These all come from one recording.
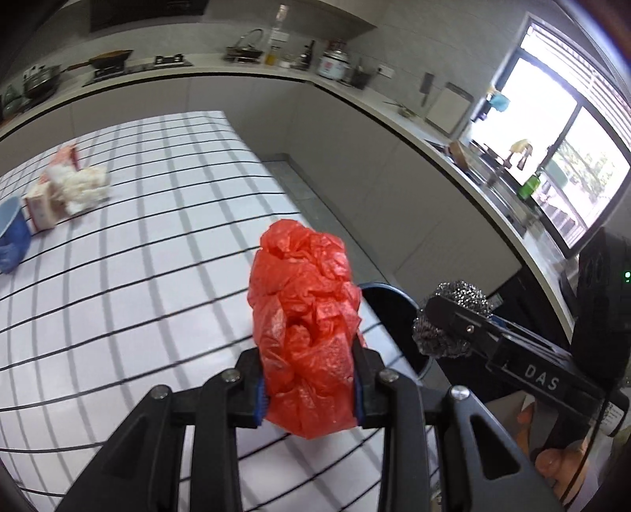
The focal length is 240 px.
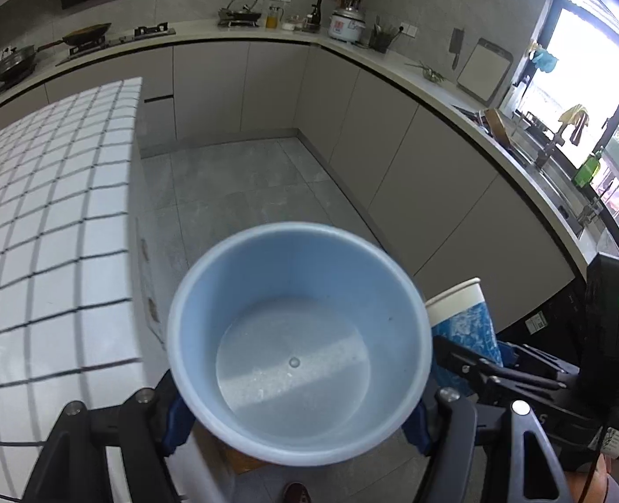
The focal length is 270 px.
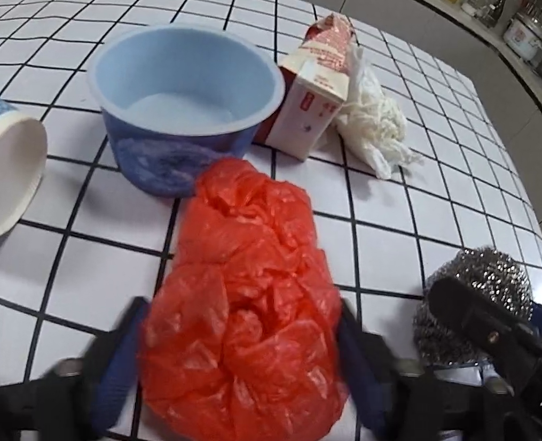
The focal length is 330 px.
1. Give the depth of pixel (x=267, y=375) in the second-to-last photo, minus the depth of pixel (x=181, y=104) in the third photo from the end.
-980 mm.
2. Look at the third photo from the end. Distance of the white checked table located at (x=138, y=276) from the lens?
169 mm.
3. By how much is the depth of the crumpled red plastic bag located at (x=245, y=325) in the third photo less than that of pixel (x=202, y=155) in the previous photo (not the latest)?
1507 mm.
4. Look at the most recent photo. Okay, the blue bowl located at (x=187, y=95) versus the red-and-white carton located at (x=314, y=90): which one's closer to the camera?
The red-and-white carton.
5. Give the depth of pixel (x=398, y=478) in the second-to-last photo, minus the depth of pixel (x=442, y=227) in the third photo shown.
549 mm.
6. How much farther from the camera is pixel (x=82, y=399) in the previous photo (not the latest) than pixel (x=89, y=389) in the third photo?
27 mm.
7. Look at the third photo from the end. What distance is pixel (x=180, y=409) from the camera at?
62 mm.
